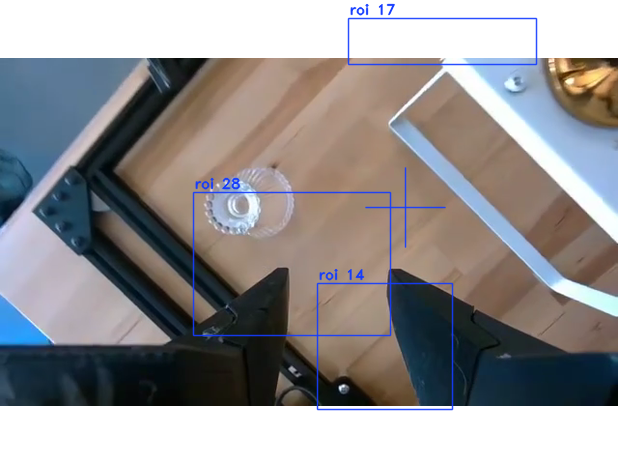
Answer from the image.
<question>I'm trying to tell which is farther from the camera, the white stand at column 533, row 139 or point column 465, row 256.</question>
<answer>point column 465, row 256</answer>
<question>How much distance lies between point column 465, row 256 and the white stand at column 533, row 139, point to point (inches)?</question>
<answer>7.1 inches</answer>
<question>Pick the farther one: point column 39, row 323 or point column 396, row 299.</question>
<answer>point column 39, row 323</answer>
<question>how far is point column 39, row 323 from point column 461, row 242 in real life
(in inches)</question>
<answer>17.4 inches</answer>
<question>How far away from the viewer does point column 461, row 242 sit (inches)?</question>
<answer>11.7 inches</answer>
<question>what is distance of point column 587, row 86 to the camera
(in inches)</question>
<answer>5.2 inches</answer>
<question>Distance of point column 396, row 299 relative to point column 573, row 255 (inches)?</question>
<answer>11.7 inches</answer>
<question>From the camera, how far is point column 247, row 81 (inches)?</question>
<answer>11.5 inches</answer>
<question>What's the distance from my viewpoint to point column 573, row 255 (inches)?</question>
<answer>11.5 inches</answer>
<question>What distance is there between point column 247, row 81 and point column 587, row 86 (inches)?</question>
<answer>9.9 inches</answer>
